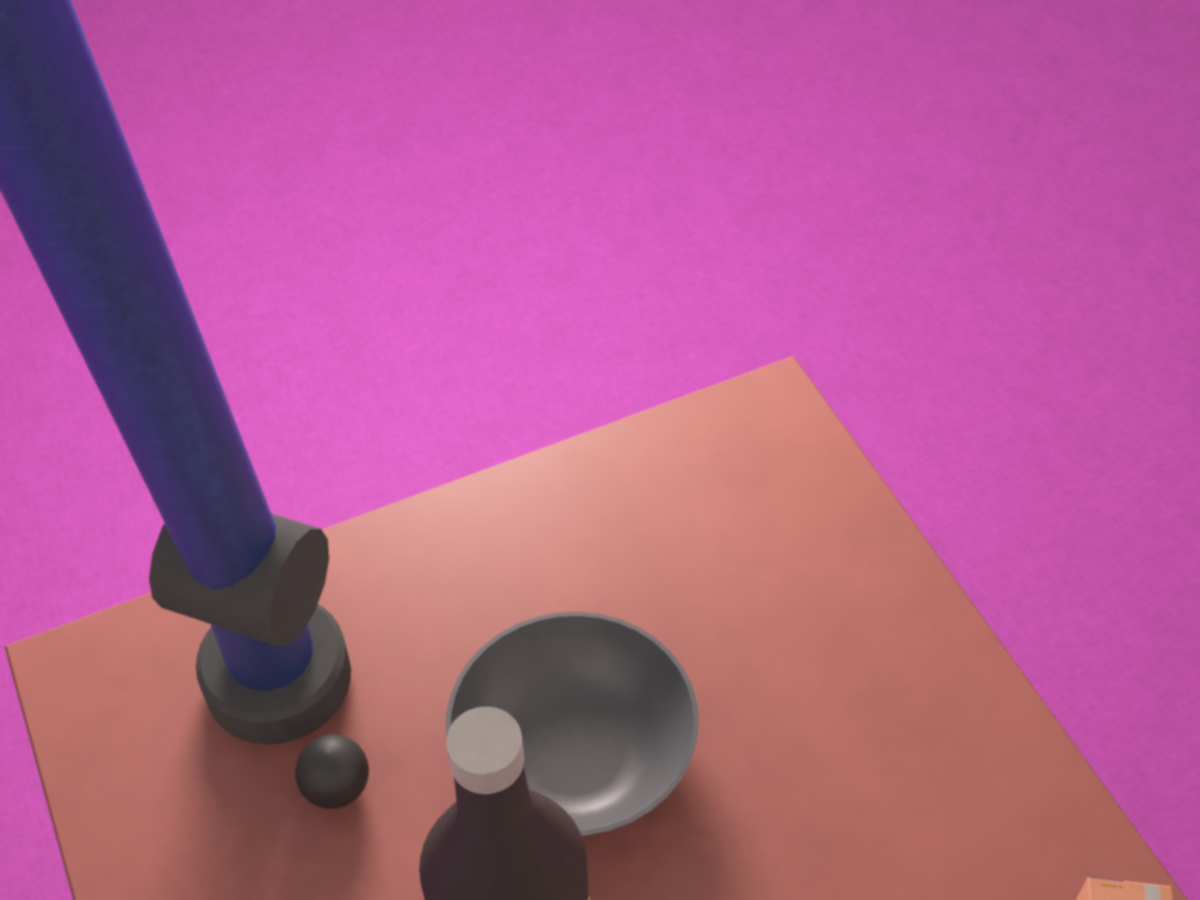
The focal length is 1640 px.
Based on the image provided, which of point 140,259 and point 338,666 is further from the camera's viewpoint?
point 338,666

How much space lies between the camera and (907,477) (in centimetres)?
204.6

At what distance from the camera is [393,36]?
2.619 m

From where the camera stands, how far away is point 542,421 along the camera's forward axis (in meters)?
2.114

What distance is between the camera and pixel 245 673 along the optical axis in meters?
0.960

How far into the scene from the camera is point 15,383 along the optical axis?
2172 mm

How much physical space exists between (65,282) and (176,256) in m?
1.692

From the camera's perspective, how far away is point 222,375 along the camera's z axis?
7.133 ft

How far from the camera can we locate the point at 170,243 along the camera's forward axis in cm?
233.3

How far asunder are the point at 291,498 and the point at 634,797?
1.175 meters

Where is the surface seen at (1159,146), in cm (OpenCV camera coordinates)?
(82.7, -44.9, 242.1)

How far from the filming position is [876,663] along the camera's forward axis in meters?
1.018

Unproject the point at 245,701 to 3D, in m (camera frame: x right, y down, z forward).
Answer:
(-0.210, 0.149, 0.969)

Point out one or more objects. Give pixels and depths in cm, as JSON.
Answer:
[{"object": "bowl", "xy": [588, 712], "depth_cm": 99.6}]

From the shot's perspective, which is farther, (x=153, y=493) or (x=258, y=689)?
(x=258, y=689)

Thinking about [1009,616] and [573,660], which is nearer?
[573,660]

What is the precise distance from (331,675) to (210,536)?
0.170 meters

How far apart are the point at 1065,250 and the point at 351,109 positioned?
42.59 inches
